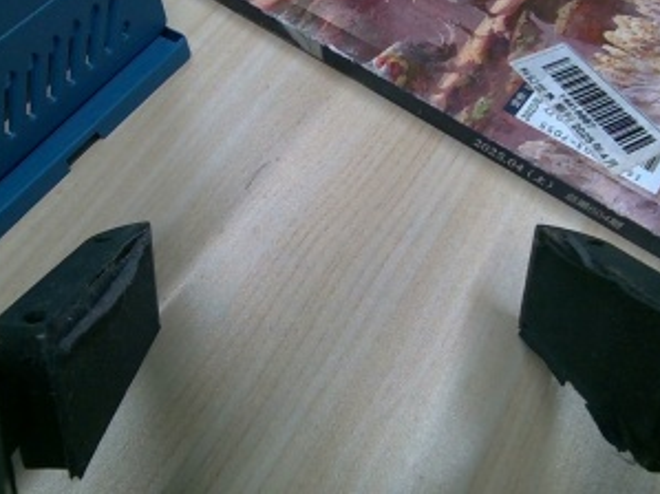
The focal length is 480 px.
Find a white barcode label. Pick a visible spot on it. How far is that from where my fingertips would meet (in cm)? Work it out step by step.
Where the fingertips would meet: pixel (340, 261), depth: about 11.4 cm
White barcode label: pixel (599, 109), depth: about 12.5 cm
Ahead = object depth - fingertip depth = 12.5 - 11.4 = 1.1 cm
Right of the fingertips: about 6.9 cm
Down from the fingertips: about -3.9 cm
Total distance = sqrt(ahead^2 + right^2 + down^2) = sqrt(1.1^2 + 6.9^2 + (-3.9)^2) = 8.0 cm
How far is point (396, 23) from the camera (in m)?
0.138
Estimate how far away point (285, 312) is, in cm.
10.3
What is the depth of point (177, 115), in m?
0.129
